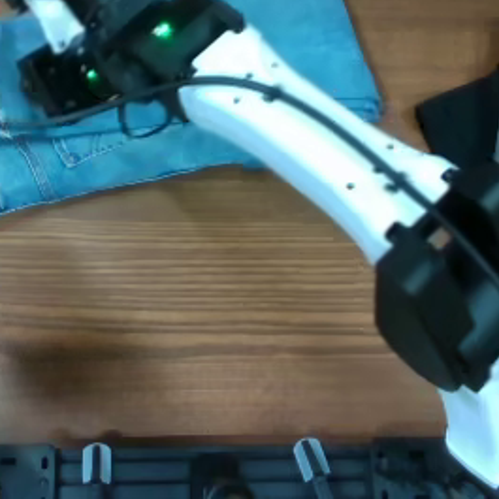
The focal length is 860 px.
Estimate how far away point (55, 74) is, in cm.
70.8
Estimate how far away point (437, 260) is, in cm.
45.3
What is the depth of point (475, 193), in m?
0.467
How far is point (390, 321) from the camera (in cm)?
51.0
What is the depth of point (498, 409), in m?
0.573
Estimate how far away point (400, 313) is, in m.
0.485
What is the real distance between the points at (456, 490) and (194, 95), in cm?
40.9
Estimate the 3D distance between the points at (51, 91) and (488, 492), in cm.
47.5
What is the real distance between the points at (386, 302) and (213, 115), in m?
0.159
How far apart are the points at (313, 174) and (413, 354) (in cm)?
12.9
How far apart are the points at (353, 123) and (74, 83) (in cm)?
28.4
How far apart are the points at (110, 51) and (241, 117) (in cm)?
16.1
